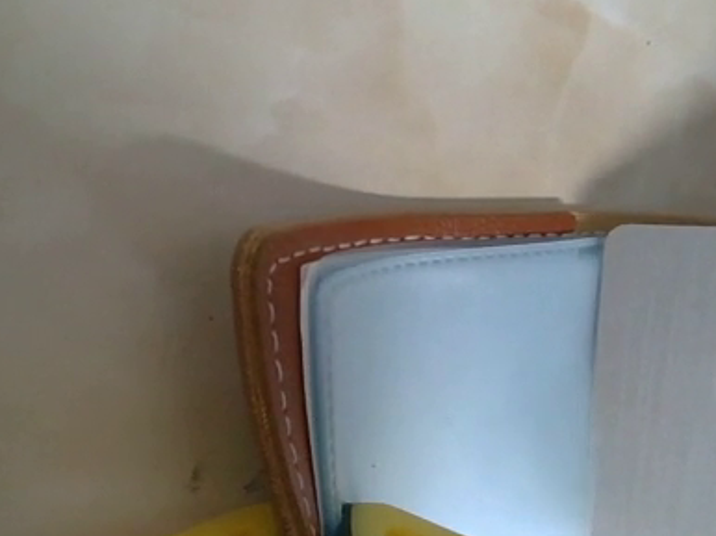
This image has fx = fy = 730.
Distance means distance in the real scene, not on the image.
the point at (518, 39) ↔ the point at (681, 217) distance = 2 in.
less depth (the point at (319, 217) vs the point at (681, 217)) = The point at (319, 217).
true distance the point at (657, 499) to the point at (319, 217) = 3 in.
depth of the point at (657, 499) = 5 in.
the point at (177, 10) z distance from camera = 3 in.
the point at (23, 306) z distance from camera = 3 in.
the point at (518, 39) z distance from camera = 4 in.
